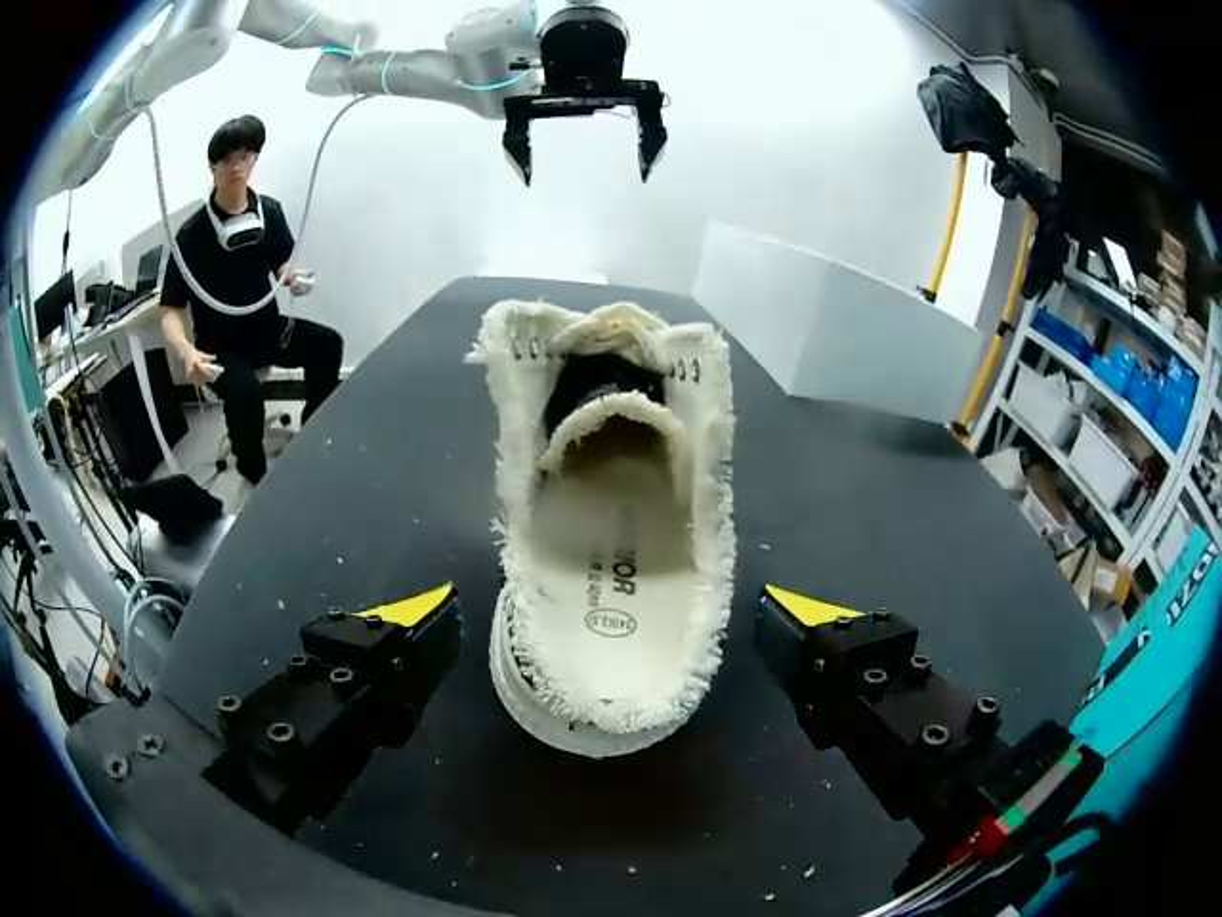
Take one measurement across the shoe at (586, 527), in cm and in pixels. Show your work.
Physical size ≈ 7.1 cm
Edges: (499, 533), (730, 518)
Apparent size = √((730 − 499)² + (533 − 518)²) = 231 px
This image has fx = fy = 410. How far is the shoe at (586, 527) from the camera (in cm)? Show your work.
Depth = focal length × physical size / apparent size = 410 × 7.1 / 231 = 12.6 cm
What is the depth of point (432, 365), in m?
0.32
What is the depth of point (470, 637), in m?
0.14
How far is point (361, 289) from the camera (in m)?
1.35
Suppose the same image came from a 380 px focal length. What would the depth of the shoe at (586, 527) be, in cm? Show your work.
Depth = focal length × physical size / apparent size = 380 × 7.1 / 231 = 11.7 cm
